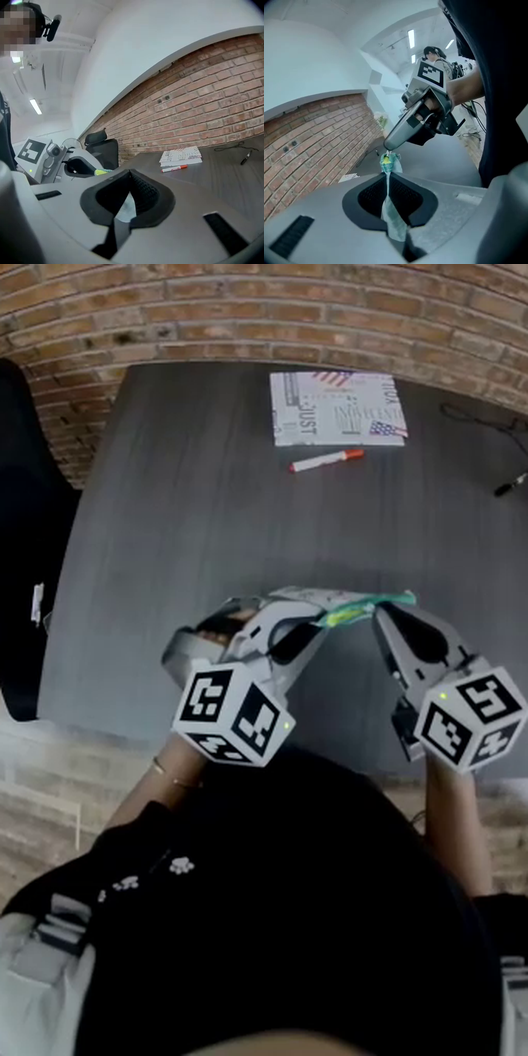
what's the gap in depth from pixel (442,167) to pixel (316,153)
(in mm) Return JSON.
Answer: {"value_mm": 110}
I want to know how far pixel (448,176) is from the camera. (in mm) Return JSON.
Answer: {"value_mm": 229}
which of pixel (406,135) and pixel (390,84) does the camera see from farther away
Return JSON.
Answer: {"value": "pixel (390,84)"}
How far does the camera sit from pixel (322,141) (mm)? Return JSON.
Answer: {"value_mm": 444}
Estimate depth: pixel (375,88). (in mm) Return JSON.
Answer: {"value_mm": 1116}
Tell me the distance between pixel (448,176) and pixel (316,153). (in mm) Return JSON.
Answer: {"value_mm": 766}
